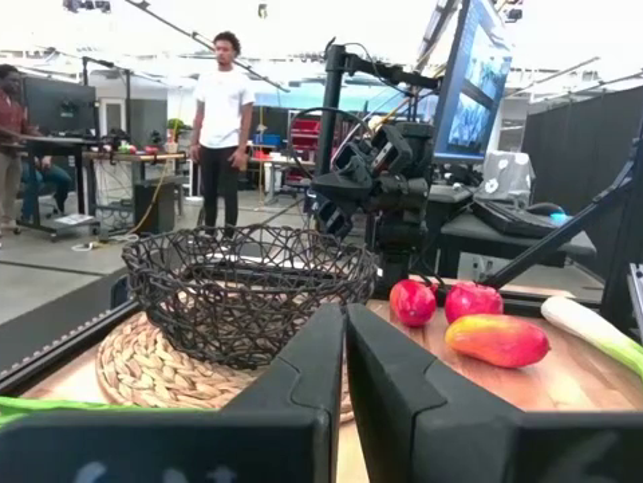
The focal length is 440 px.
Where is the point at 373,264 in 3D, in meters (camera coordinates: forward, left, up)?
(0.488, -0.057, -0.026)

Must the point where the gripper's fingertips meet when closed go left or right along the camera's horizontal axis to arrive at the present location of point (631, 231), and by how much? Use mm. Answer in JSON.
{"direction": "right", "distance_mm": 450}

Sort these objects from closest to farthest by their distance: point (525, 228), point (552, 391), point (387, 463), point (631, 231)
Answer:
1. point (387, 463)
2. point (552, 391)
3. point (631, 231)
4. point (525, 228)

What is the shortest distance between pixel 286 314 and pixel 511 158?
3.379 m

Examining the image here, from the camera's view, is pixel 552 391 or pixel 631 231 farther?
pixel 631 231

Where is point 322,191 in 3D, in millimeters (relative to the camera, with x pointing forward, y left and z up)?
(639, 0, 73)

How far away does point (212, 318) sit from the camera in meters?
0.401

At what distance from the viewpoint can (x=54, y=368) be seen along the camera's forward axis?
44.0 centimetres

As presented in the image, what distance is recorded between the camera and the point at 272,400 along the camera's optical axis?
6.0 cm

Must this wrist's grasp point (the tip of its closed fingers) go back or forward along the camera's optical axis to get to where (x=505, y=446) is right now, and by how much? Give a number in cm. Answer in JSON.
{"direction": "back", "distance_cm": 7.3}

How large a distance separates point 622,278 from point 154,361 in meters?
0.665

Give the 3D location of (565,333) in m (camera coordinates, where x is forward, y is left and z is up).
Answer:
(0.628, -0.348, -0.131)

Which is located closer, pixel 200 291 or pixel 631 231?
pixel 200 291

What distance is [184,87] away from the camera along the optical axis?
524.7 centimetres

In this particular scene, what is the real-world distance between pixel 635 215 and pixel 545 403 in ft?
1.181

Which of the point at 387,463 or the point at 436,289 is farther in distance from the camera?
the point at 436,289

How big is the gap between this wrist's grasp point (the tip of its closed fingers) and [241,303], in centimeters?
30.1

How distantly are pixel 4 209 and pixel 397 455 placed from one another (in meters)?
4.499

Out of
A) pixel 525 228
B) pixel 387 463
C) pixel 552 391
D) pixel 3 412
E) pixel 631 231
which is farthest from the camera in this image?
pixel 525 228

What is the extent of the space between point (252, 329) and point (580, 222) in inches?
21.61

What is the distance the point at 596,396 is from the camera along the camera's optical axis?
1.564ft

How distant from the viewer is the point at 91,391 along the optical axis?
0.408 m

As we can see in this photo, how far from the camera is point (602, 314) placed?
68.0 cm

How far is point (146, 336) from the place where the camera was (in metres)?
0.497

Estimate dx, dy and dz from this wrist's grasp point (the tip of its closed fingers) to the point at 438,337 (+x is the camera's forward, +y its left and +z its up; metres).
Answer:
(0.484, -0.152, -0.110)

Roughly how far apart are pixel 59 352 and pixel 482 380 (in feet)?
1.534

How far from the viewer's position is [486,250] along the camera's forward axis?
42.52 inches
